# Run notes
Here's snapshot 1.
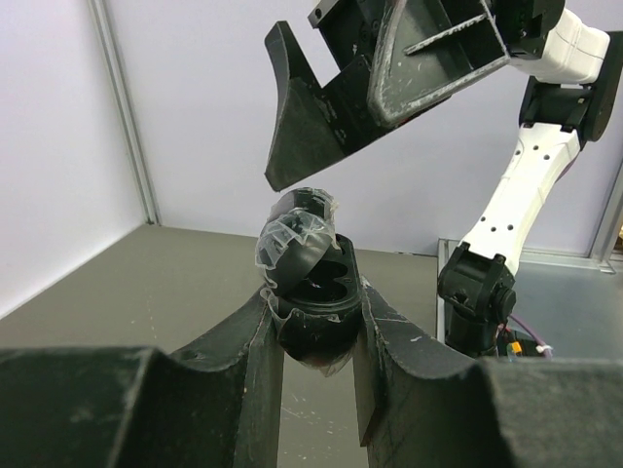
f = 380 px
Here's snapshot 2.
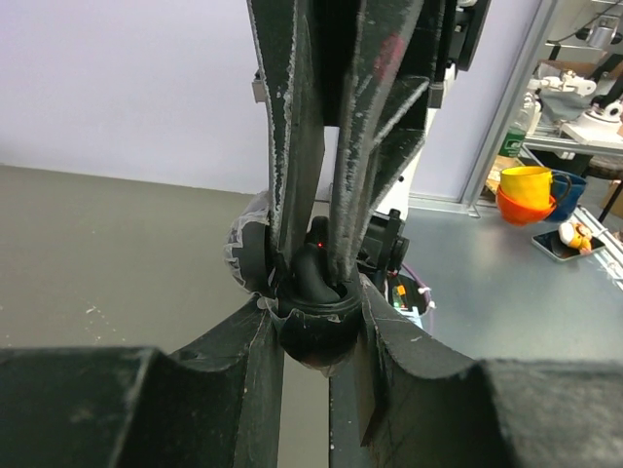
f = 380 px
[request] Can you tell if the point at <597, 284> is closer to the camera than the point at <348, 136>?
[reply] no
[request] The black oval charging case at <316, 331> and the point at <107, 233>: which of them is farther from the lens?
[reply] the point at <107, 233>
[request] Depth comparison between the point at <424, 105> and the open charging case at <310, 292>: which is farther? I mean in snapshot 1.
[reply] the point at <424, 105>
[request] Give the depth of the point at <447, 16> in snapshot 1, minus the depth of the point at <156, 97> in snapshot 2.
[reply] -20.9 inches
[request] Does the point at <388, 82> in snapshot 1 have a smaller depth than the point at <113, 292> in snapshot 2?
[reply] yes
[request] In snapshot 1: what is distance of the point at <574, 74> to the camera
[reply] 16.3 inches
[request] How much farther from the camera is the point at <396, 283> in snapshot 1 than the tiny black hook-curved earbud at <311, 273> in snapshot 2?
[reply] 23.0 inches
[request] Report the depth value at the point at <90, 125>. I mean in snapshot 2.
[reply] 29.4 inches
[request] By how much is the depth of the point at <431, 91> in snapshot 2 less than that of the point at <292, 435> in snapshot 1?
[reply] 11.6 inches
